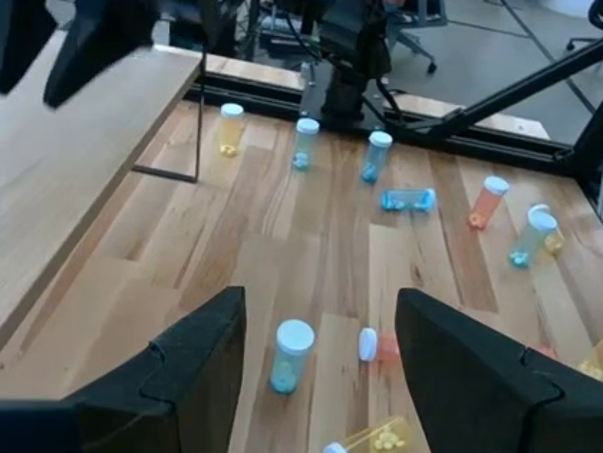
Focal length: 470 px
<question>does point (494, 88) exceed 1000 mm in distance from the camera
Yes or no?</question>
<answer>yes</answer>
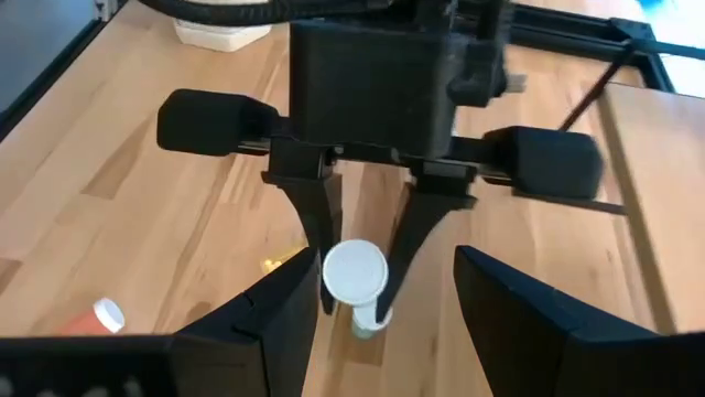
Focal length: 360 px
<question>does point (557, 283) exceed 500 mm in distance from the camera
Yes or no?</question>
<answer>no</answer>
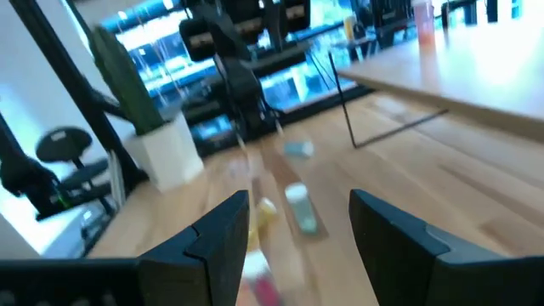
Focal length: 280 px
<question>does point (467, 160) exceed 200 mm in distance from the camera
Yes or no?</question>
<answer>yes</answer>
